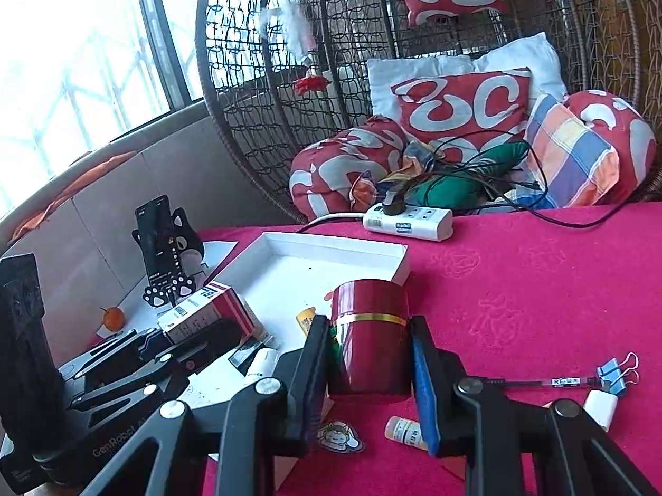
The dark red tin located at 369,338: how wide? Around 2.5 cm across.
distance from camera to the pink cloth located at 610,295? Roughly 27.3 cm from the viewpoint.
